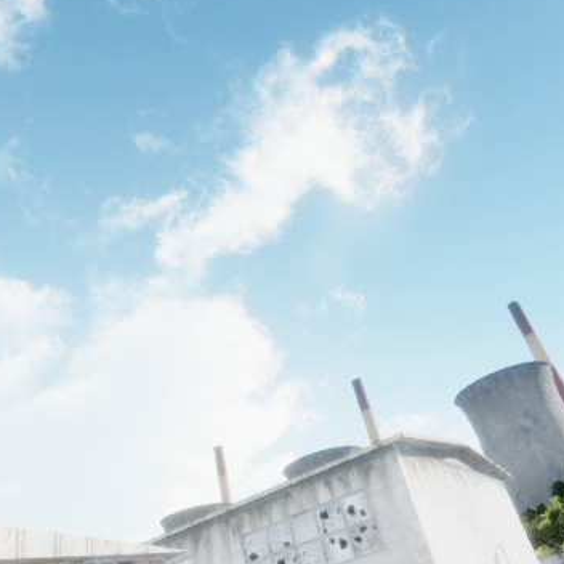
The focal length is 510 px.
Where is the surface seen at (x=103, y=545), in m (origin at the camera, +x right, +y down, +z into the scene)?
(-2.67, 4.05, 7.31)

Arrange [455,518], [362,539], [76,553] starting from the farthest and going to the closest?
[362,539] → [455,518] → [76,553]

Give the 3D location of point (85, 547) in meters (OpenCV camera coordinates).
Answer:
(-2.84, 3.94, 7.07)

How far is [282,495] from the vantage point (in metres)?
18.4

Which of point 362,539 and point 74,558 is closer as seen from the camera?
point 74,558

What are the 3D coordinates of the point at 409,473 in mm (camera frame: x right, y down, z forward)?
(4351, 6742, 16703)

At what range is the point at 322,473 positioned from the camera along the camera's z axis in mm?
17817

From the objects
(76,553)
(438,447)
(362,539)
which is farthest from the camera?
(362,539)

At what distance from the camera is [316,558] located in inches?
1295

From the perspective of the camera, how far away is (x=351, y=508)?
27.8 metres

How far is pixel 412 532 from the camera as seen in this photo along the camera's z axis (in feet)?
50.1

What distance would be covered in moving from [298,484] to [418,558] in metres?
5.00

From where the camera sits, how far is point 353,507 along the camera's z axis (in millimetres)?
27567

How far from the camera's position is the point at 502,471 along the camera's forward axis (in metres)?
27.3

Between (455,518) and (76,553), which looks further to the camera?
(455,518)

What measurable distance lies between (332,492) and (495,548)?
9.10m

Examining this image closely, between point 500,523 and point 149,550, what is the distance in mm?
21581

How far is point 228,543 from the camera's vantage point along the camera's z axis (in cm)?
1883

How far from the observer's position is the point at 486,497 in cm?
2369

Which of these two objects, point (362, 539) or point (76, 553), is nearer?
point (76, 553)

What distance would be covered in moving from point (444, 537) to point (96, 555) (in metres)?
13.2

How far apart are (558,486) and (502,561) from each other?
3120cm

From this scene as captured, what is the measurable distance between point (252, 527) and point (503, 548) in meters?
11.9
